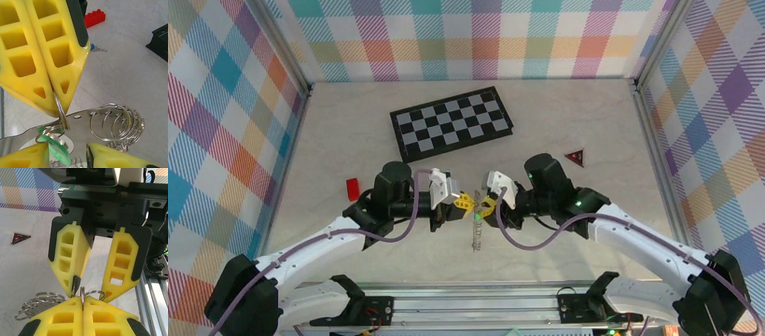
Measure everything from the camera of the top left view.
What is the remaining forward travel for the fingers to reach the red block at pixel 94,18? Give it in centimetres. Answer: 40.4 centimetres
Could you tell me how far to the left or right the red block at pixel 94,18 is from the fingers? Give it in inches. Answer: Right 3.1 inches
